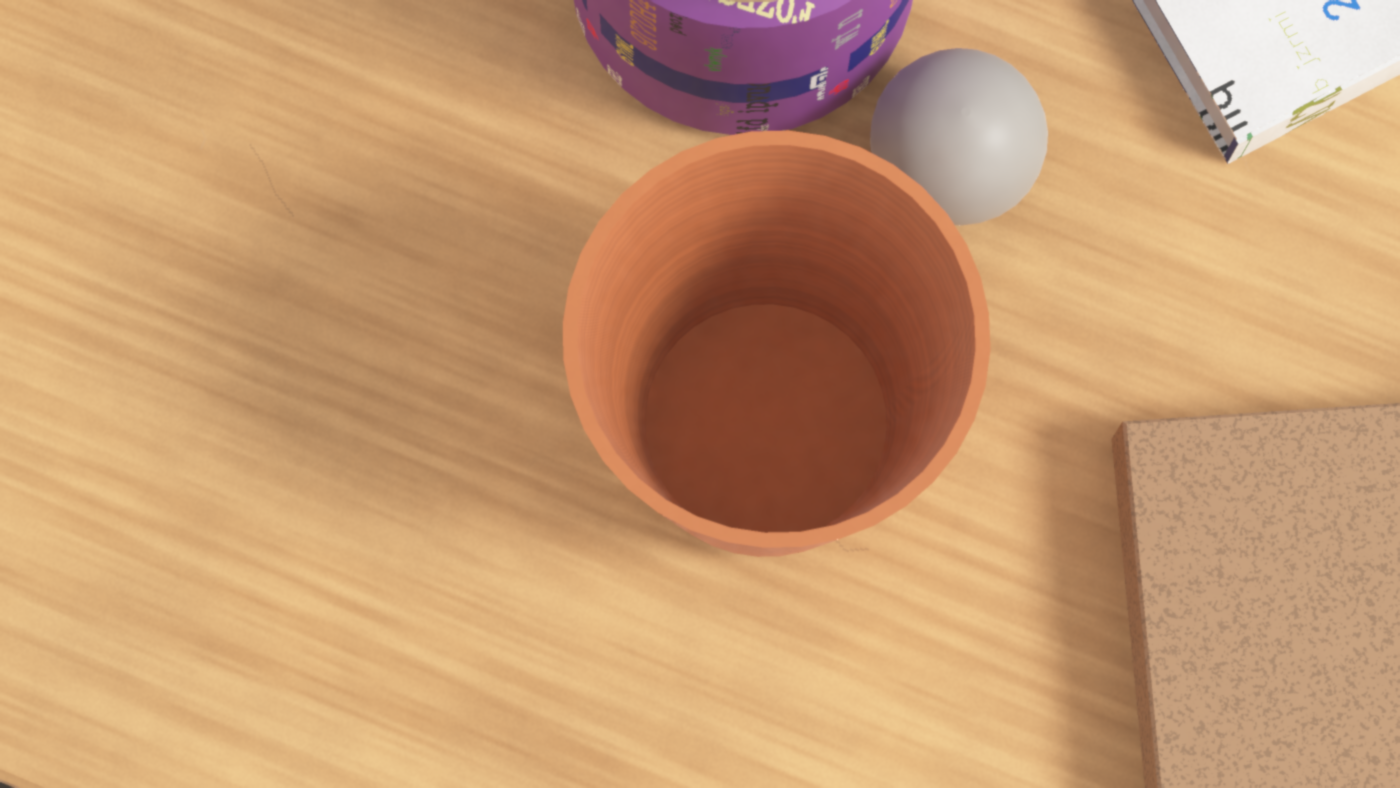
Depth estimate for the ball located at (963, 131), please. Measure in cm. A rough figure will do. 77 cm.
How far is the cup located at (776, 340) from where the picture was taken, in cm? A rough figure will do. 80 cm.
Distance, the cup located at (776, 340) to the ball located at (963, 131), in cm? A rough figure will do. 7 cm.
